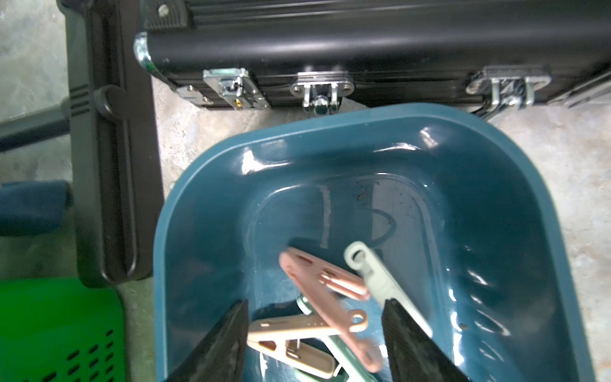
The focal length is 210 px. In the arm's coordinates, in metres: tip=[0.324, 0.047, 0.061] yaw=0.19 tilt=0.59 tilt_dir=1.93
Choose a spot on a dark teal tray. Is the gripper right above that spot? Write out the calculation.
Dark teal tray: at (410, 179)
Spot straight below the gripper: (319, 284)
Gap right in the image ≈ 0.061 m
Gap up in the image ≈ 0.063 m
Image right, in the arm's axes = (cos(yaw), sin(yaw)) = (cos(0.19), sin(0.19)) = (0.982, 0.189)
Image up, in the arm's axes = (-sin(yaw), cos(yaw)) = (-0.189, 0.982)
Move = gap right * image right + gap up * image up = 0.061 * (0.982, 0.189) + 0.063 * (-0.189, 0.982) = (0.048, 0.073) m
New position = tip + move = (0.324, 0.047) + (0.048, 0.073) = (0.372, 0.120) m
Length of the move = sqrt(0.048^2 + 0.073^2) = 0.087 m
Lined up (within 0.02 m)? 0.087 >= 0.02, so no
